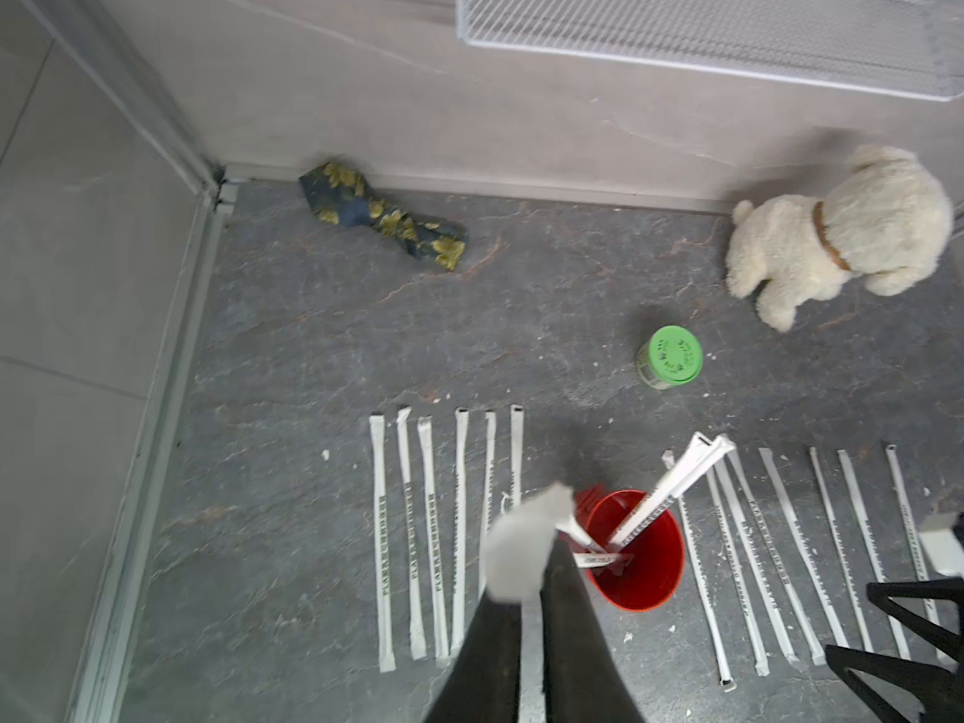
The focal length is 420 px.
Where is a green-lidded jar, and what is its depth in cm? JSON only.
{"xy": [668, 356], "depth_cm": 50.7}
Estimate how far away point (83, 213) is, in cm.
40.9
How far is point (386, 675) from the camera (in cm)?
41.1
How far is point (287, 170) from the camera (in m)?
0.57
